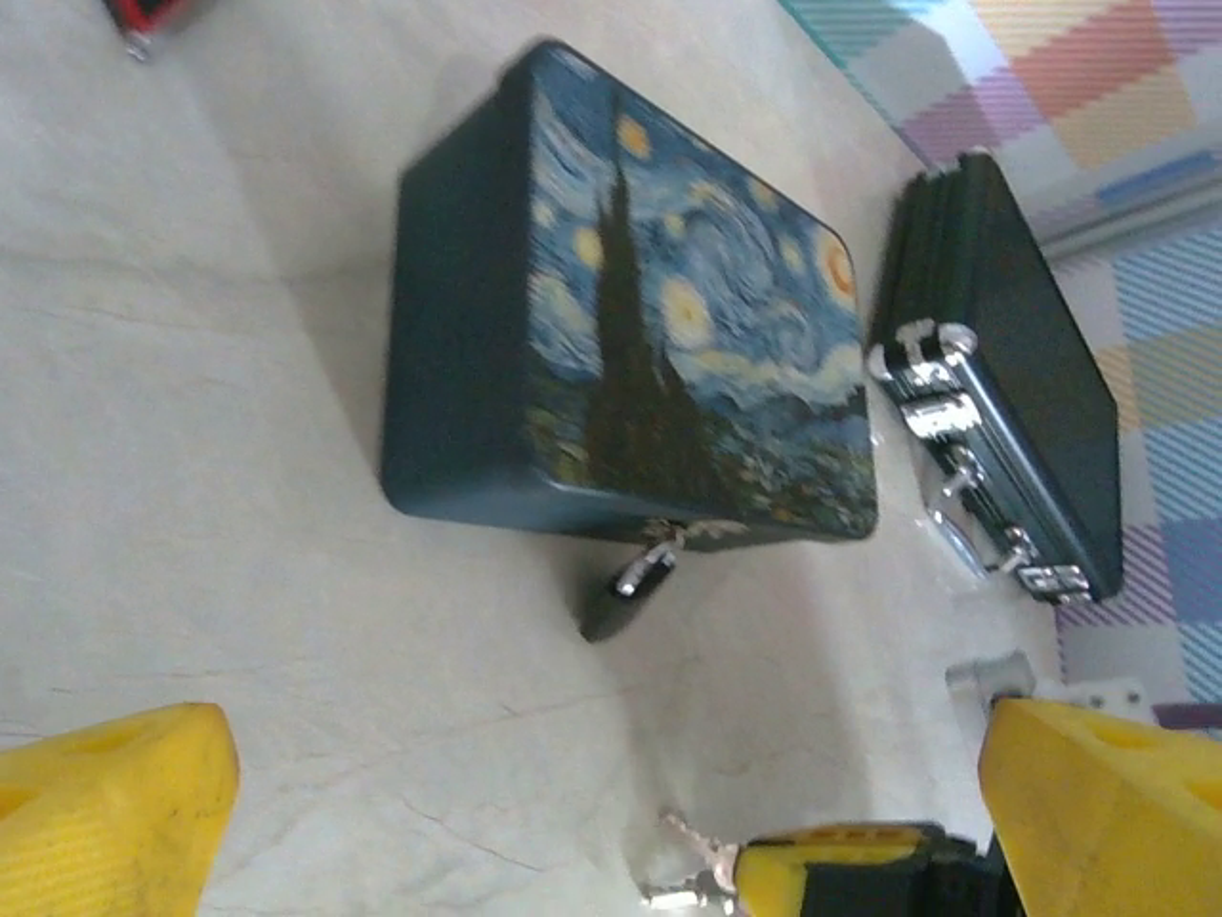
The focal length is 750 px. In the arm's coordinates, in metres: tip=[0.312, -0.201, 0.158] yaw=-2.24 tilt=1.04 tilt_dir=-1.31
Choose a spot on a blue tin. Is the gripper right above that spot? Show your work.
Blue tin: at (631, 306)
Going straight down, the gripper lands at: (208, 726)
Error right in the picture ≈ 0.068 m
Error up in the picture ≈ 0.110 m
Picture right, in the arm's axes = (cos(yaw), sin(yaw)) = (cos(-2.24), sin(-2.24)) = (-0.620, -0.784)
Picture up, in the arm's axes = (-sin(yaw), cos(yaw)) = (0.784, -0.620)
Move = error right · picture right + error up · picture up = 0.068 · (-0.620, -0.784) + 0.110 · (0.784, -0.620) = (0.044, -0.122) m
New position = tip + move = (0.312, -0.201) + (0.044, -0.122) = (0.356, -0.323) m
Distance to move = √(0.044² + (-0.122)²) = 0.130 m
Lined up (within 0.02 m)? 0.130 ≥ 0.02, so no
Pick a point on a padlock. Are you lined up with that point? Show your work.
Padlock: at (627, 593)
Going straight down, the gripper lands at: (208, 726)
Error right in the picture ≈ 0.115 m
Error up in the picture ≈ 0.040 m
Picture right, in the arm's axes = (cos(yaw), sin(yaw)) = (cos(-2.24), sin(-2.24)) = (-0.620, -0.784)
Picture up, in the arm's axes = (-sin(yaw), cos(yaw)) = (0.784, -0.620)
Move = error right · picture right + error up · picture up = 0.115 · (-0.620, -0.784) + 0.040 · (0.784, -0.620) = (-0.040, -0.115) m
New position = tip + move = (0.312, -0.201) + (-0.040, -0.115) = (0.272, -0.316) m
Distance to move = √((-0.040)² + (-0.115)²) = 0.122 m
Lined up (within 0.02 m)? 0.122 ≥ 0.02, so no
